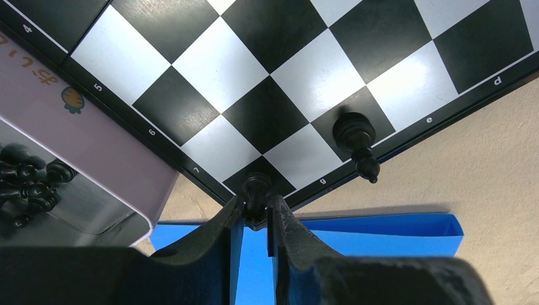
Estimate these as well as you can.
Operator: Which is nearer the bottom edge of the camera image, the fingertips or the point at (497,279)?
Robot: the point at (497,279)
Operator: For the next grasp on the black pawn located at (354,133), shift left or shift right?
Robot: right
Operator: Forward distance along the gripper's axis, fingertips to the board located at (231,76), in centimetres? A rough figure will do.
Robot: 3 cm
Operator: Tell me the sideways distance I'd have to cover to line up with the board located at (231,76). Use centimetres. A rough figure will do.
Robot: left: 1 cm
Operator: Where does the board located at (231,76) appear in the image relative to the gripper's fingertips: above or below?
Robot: above
